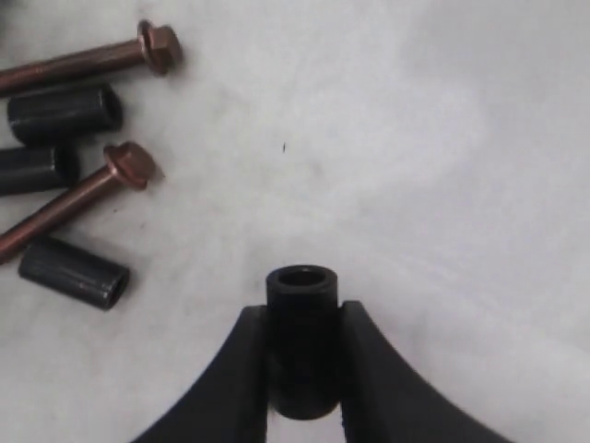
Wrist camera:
Question: What is the depth value of the surface at x=161, y=271?
Answer: 16.4 cm

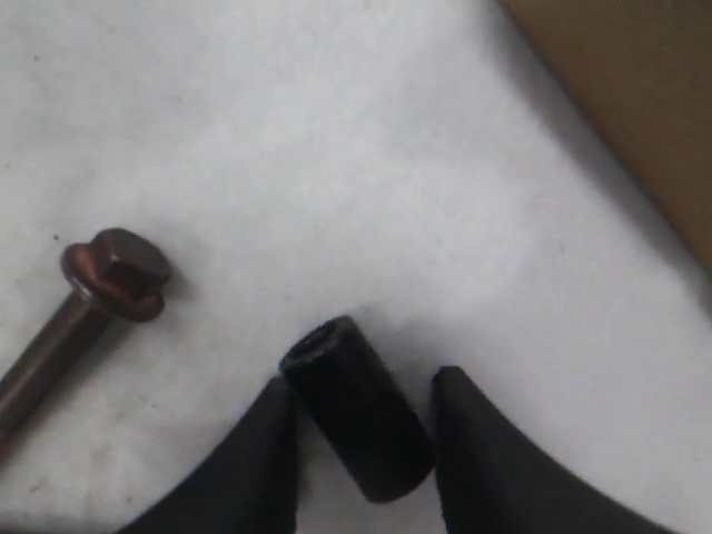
Question: What is the depth value of the surface at x=337, y=401?
Answer: 9.7 cm

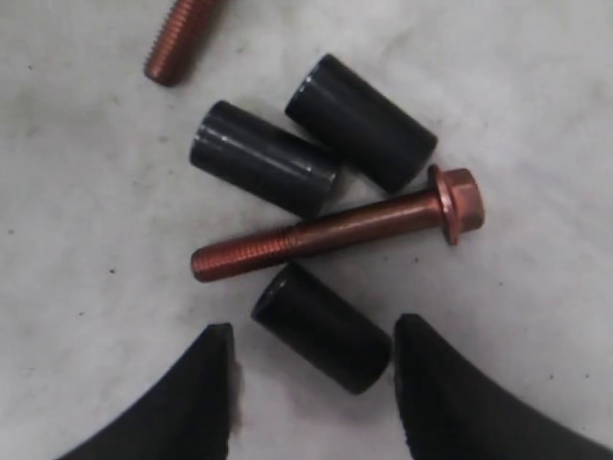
Question: What is the depth value of the surface at x=396, y=108?
Answer: 11.0 cm

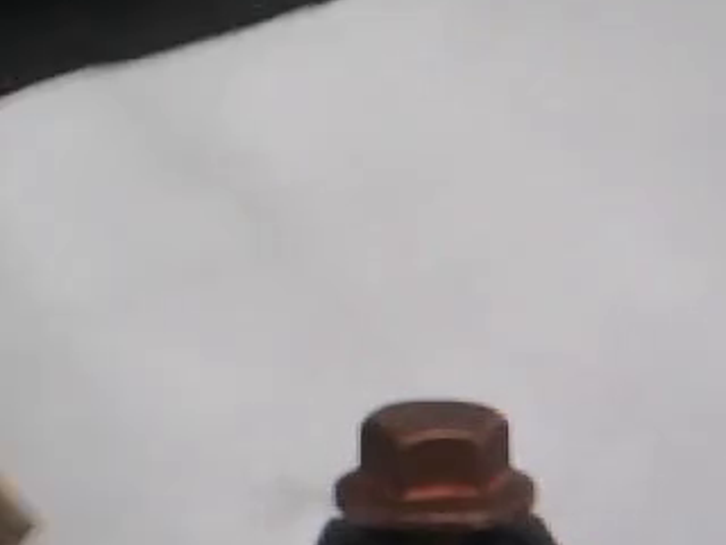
Question: What is the depth value of the surface at x=76, y=514?
Answer: 38.0 cm

